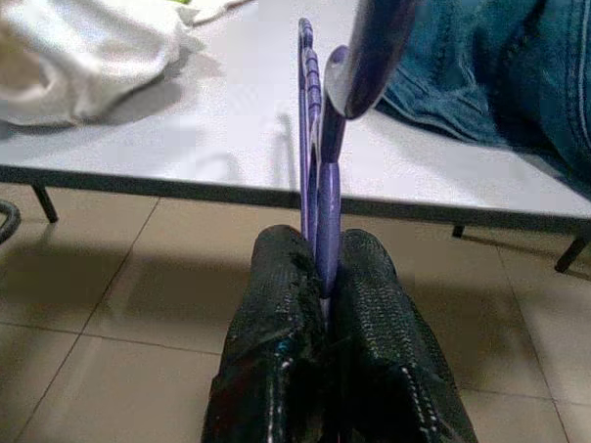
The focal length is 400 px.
Prompt: Compare the spot at x=118, y=304 with the spot at x=23, y=96: which one is closer to the camera?
Response: Going with the spot at x=23, y=96.

Prompt: Compare the spot at x=168, y=353 with the spot at x=440, y=38: which one is closer to the camera?
Response: Going with the spot at x=440, y=38.

Prompt: In three-dimensional space, how far apart are the spot at x=93, y=159 and the spot at x=138, y=48? No need to be exact.
Response: Roughly 4in in a straight line.

Prompt: Work out how far the spot at x=451, y=132 is from the camera's viewpoint. No need to be exact.
Response: Somewhere near 12in.

Prompt: Quick check: how far is the spot at x=23, y=96 from the spot at x=451, y=132? No need to be exact.
Response: Roughly 12in in a straight line.

Prompt: Say the depth of the spot at x=138, y=48. No need to be exact.
Response: It's roughly 11in from the lens.

